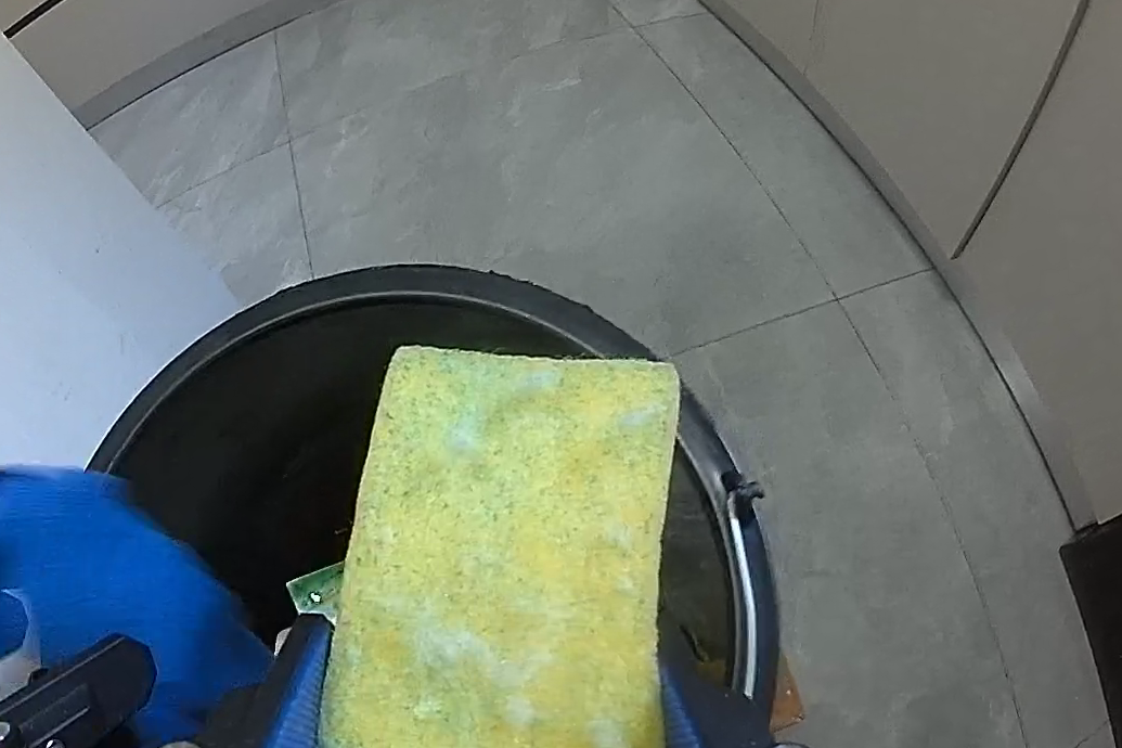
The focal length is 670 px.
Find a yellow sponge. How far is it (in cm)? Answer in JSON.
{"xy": [494, 686], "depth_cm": 10.6}
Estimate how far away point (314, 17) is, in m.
1.419
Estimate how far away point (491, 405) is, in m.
0.127
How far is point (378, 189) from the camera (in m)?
1.135
